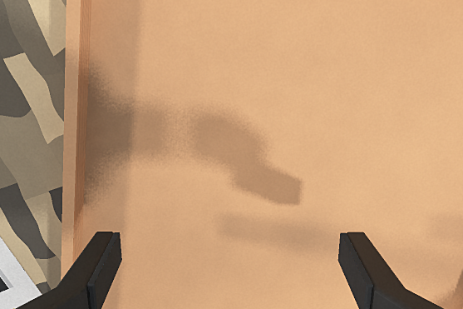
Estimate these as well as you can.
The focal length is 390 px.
Lining my fingers up with the tray at x=274, y=116 takes a sideways move of 15mm right.
Projected onto the approach axis, the distance from the fingertips to the tray at x=274, y=116 comes to 22mm.
Counting only the direction the gripper points, the spot at x=360, y=144 is ahead of the jaw tips by 22mm.
Viewed through the wrist-mounted camera, the tray at x=274, y=116 is displaced vertically from the gripper's boresight by 36mm up.
The arm's lateral step to align the jaws with the spot at x=360, y=144 is 46mm right.
The gripper, to aim squarely at the spot at x=401, y=37, must move in the image up.
Along the camera's viewing axis, the spot at x=401, y=37 is 125mm out.
For the jaws to point directly at the spot at x=360, y=144, the camera frame direction is up.
